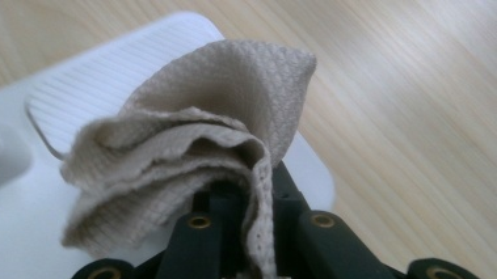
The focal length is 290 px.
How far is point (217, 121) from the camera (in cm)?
8.5
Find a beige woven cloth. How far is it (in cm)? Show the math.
Pixel: (201, 130)
Edges: (70, 153), (271, 179)
Apparent size = sqrt((271 - 70)^2 + (179 - 153)^2) = 203 px
True size: about 6.2 cm
Depth = focal length * true size / apparent size = 290 * 6.2 / 203 = 8.9 cm
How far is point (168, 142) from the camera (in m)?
0.083
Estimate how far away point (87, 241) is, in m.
0.088
